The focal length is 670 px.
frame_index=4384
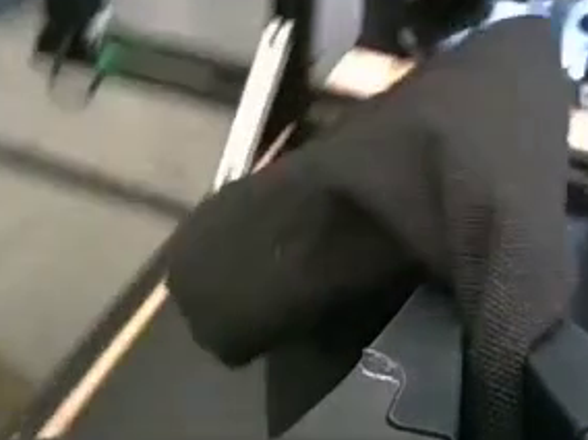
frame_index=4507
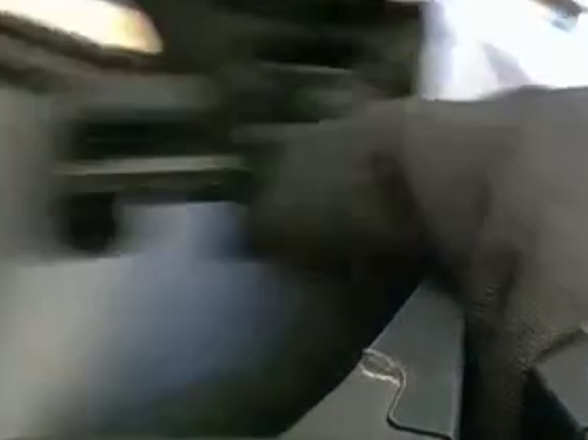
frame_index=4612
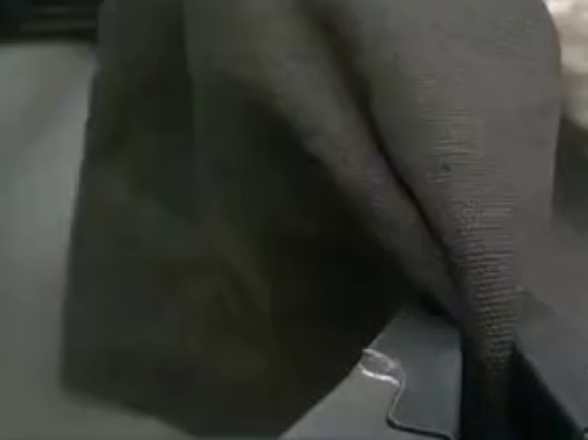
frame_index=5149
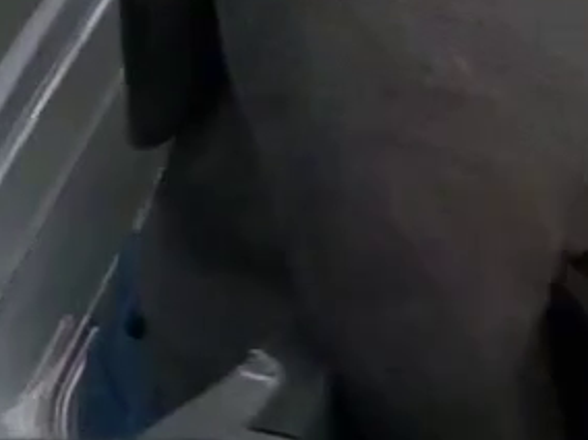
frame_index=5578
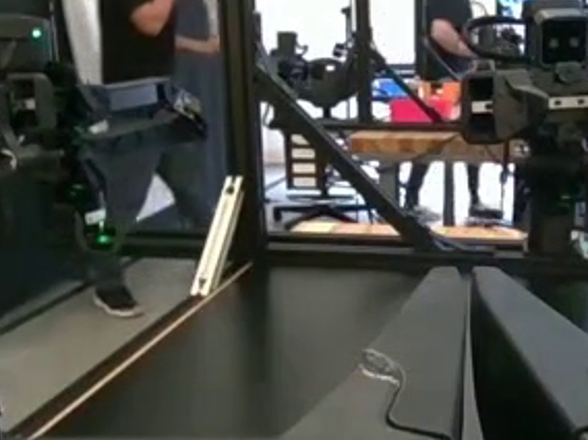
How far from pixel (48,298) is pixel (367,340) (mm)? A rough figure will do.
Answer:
2685
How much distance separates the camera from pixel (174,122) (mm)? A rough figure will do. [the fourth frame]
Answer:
113
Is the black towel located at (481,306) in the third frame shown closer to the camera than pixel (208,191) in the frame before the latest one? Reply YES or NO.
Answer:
YES
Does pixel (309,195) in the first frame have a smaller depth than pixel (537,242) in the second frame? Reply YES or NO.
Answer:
NO
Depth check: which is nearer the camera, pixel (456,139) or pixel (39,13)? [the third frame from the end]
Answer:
pixel (456,139)
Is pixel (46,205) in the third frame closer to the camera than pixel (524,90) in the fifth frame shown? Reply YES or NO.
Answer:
YES
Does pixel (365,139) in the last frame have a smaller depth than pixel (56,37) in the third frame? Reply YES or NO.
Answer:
NO
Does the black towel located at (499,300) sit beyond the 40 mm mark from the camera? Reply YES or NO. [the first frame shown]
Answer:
YES
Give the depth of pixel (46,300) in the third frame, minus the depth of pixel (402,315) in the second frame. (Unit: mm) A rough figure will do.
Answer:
316
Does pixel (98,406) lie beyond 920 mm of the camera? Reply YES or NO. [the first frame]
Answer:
NO
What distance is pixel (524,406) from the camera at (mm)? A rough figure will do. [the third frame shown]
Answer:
71
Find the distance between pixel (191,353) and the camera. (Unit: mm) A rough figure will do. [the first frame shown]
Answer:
482
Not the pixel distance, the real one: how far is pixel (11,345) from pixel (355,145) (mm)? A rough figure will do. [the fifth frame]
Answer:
1596
